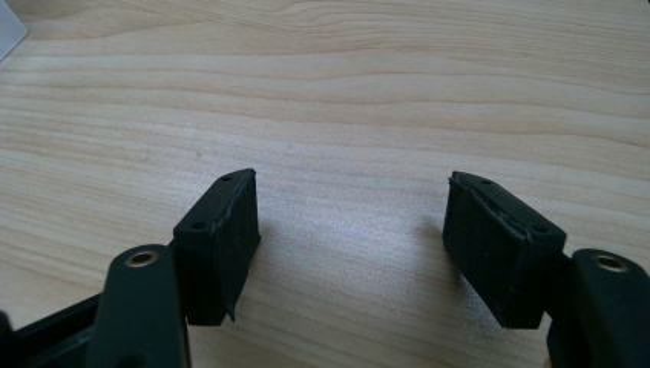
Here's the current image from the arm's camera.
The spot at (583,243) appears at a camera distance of 0.11 metres.
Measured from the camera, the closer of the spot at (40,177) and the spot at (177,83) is the spot at (40,177).
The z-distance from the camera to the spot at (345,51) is 0.15 metres.
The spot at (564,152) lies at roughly 0.12 metres from the camera.
